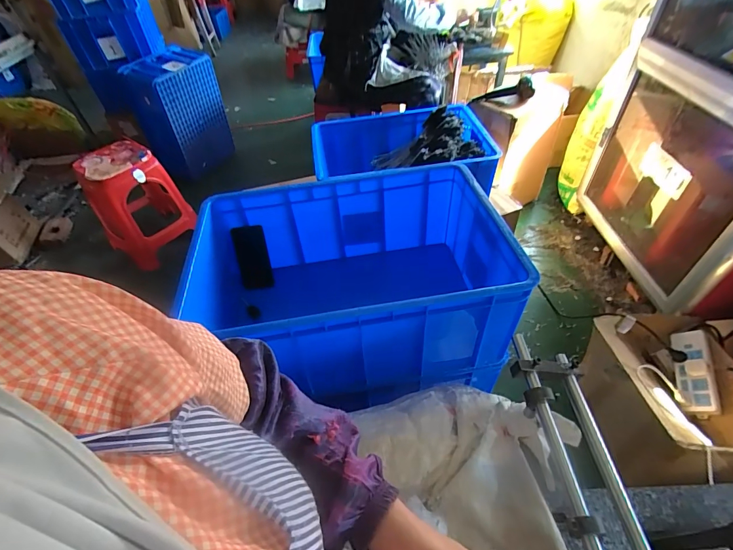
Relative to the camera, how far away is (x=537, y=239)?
1778 millimetres

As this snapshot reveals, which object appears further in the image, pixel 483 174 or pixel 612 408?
pixel 483 174

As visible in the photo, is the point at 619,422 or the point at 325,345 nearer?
the point at 325,345

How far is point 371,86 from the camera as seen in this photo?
65.48 inches

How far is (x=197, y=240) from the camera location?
0.905 m

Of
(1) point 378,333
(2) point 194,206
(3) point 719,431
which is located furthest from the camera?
(2) point 194,206

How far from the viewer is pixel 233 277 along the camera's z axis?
96.6 centimetres

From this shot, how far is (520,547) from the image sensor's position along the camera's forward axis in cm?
43.2

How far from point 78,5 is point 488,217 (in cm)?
260.0

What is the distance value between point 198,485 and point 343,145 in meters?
1.614

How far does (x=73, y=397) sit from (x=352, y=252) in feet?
2.840

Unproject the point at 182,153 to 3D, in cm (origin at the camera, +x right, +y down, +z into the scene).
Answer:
(-120.4, -79.4, 241.0)

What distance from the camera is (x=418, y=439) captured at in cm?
52.2

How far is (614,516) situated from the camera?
0.463 m

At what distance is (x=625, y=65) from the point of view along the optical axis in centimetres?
142.4

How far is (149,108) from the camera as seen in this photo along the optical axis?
2.159 meters

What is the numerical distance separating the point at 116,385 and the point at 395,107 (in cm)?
181.1

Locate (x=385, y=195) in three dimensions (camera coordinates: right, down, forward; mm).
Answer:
(47, -195, 911)

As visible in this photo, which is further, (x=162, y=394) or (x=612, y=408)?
(x=612, y=408)

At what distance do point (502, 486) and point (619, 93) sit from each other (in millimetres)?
1575

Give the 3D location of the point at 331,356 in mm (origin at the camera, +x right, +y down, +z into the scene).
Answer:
(-65, 150, 673)

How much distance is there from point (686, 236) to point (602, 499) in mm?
1060

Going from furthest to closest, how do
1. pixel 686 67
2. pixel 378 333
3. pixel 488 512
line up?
pixel 686 67
pixel 378 333
pixel 488 512
